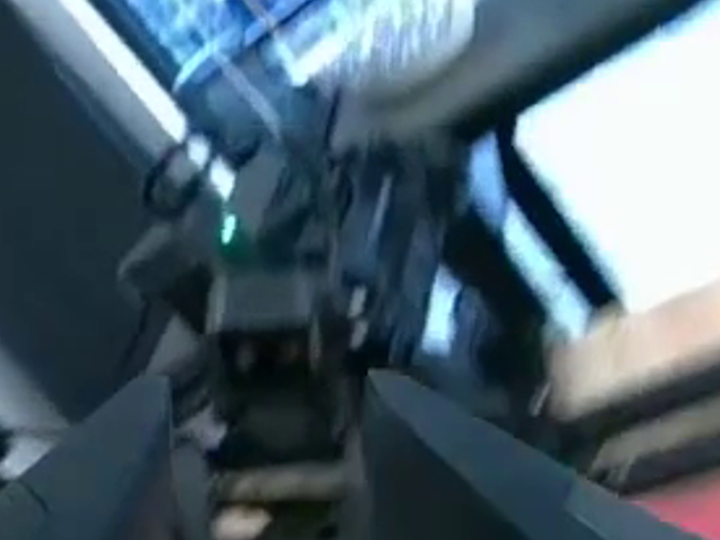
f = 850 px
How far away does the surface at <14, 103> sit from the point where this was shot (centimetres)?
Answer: 312.6 cm.
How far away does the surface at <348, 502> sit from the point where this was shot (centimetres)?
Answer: 40.0 cm.
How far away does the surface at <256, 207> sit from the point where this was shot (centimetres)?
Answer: 39.7 cm.
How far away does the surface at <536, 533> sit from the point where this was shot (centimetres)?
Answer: 6.8 cm.
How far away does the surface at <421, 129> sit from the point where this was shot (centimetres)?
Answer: 85.6 cm.
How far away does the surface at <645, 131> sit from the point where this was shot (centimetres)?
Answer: 238.1 cm.
